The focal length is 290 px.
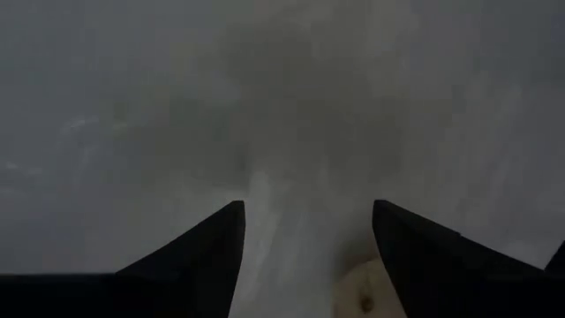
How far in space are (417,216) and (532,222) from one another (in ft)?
0.42

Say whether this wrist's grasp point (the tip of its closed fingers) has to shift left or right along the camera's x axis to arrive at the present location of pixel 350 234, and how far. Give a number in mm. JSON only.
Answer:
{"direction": "right", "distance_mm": 25}

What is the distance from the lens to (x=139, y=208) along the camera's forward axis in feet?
0.45

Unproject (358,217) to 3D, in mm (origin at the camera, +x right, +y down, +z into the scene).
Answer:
(39, 29, 150)

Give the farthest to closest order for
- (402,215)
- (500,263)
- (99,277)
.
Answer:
(402,215) > (500,263) > (99,277)

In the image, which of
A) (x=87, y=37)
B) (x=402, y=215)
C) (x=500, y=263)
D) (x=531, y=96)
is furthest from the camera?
(x=531, y=96)

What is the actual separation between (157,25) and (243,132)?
54 mm

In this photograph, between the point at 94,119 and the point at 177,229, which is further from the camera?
the point at 177,229

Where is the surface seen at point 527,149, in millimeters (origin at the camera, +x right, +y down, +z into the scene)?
(126, -6, 147)

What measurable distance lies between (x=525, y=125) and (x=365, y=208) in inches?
3.54

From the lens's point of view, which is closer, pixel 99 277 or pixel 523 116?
pixel 99 277

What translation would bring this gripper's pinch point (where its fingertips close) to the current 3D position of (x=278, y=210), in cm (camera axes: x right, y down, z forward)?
(-1.3, 0.5, 3.5)

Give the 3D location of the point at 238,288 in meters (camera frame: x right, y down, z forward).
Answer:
(-0.025, 0.070, 0.158)

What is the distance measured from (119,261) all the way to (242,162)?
0.08 m

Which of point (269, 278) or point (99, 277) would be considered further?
point (269, 278)

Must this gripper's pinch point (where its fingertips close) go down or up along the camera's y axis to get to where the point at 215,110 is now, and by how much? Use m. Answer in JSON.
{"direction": "up", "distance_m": 0.041}

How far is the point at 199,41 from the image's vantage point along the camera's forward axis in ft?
0.38

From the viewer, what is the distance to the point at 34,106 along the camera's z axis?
0.384 ft

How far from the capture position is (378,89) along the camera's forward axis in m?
0.13

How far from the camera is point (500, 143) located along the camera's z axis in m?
0.14

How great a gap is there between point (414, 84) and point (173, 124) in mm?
110

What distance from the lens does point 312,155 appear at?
0.447 feet

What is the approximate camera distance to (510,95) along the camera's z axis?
0.445ft

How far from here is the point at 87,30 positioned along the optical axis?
110 millimetres

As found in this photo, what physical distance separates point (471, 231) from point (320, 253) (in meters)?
0.09

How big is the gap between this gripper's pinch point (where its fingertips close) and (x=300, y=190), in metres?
0.03

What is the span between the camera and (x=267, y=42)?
11.8cm
